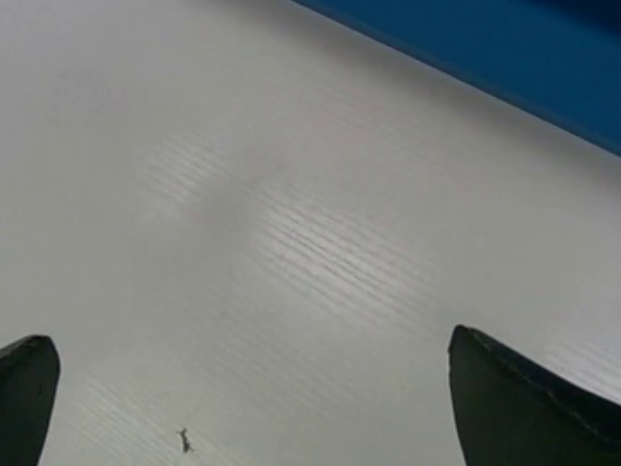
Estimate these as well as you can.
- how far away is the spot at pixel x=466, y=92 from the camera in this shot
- Roughly 15 inches
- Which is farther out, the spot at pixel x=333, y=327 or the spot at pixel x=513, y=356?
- The spot at pixel x=333, y=327
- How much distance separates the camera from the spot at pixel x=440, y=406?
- Roughly 13 inches
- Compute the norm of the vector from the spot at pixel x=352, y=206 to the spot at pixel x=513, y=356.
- Roughly 10 inches
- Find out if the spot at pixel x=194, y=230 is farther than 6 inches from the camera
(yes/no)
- Yes
